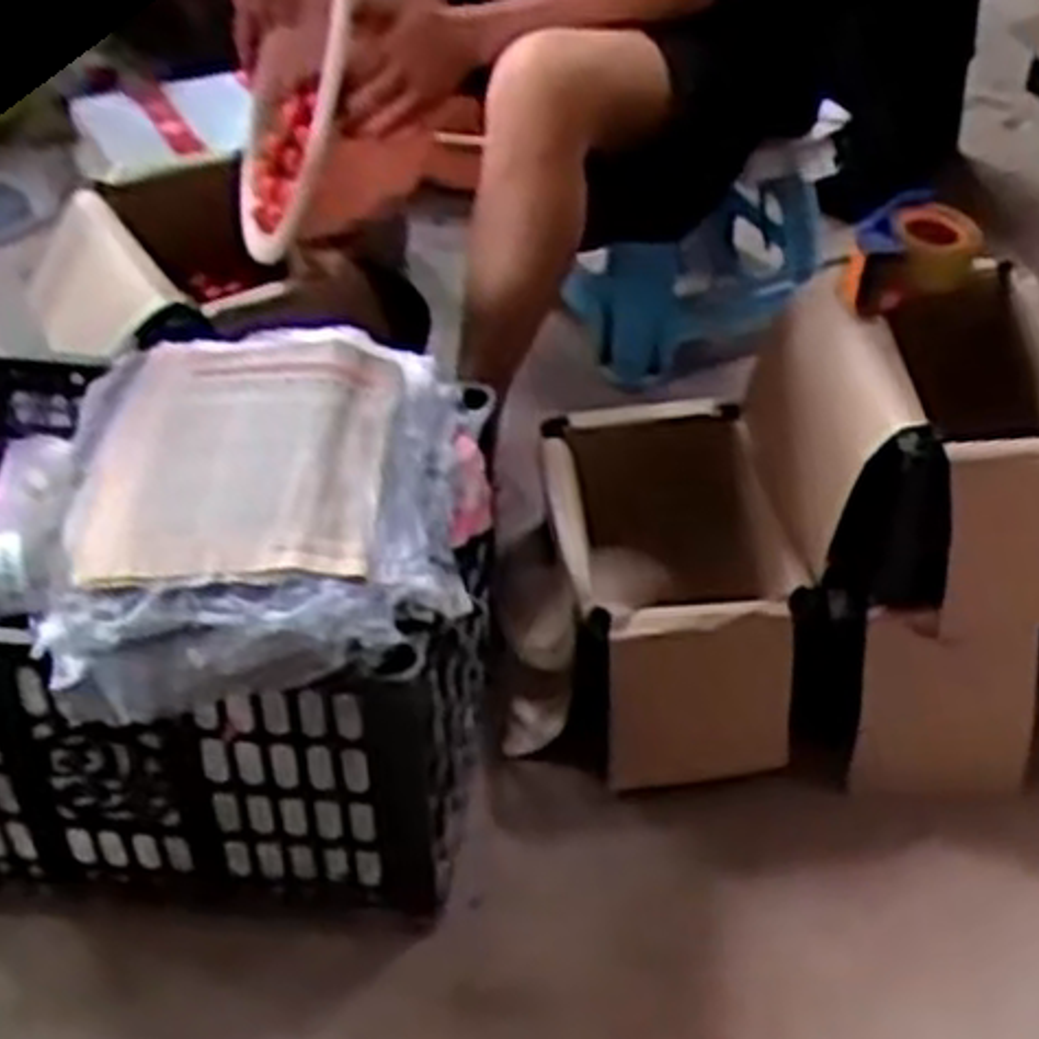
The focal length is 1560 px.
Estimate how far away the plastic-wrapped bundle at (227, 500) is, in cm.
113.9
